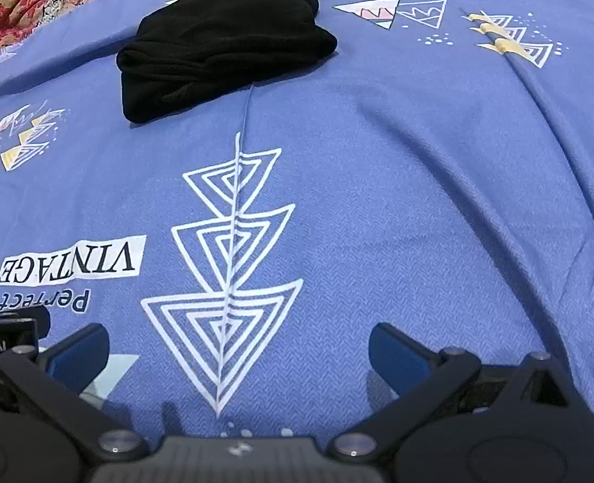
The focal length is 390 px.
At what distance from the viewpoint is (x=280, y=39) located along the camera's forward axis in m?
0.30

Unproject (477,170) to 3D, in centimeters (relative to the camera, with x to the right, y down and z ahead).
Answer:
(10.4, -3.9, 19.9)

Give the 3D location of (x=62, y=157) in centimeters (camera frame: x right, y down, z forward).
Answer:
(-22.7, -8.4, 32.1)

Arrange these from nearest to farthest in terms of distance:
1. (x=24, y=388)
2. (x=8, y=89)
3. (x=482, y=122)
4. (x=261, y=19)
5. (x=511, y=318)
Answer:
(x=24, y=388), (x=511, y=318), (x=482, y=122), (x=261, y=19), (x=8, y=89)

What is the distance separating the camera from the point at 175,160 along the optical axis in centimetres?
27.6

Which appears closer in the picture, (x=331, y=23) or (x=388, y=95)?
(x=388, y=95)

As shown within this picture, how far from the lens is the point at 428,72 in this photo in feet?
0.89

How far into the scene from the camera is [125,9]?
1.569ft

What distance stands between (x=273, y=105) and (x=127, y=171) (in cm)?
12.8

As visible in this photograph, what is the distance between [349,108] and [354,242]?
115 millimetres

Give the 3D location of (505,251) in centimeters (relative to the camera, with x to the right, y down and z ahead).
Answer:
(10.1, 0.5, 16.5)

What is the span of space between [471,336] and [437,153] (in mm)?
106

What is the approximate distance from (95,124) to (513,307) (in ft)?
1.29

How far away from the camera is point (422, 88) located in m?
0.26

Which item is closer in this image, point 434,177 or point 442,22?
point 434,177

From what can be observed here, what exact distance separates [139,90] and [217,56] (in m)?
0.08

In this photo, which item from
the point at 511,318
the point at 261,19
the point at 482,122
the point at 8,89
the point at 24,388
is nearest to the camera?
the point at 24,388

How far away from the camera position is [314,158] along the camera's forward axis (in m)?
0.24

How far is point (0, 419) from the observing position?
4.7 cm

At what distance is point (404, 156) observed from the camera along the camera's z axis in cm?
22.4

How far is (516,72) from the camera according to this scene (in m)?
0.25

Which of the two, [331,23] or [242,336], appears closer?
[242,336]

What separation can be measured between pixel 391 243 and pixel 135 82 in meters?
0.28
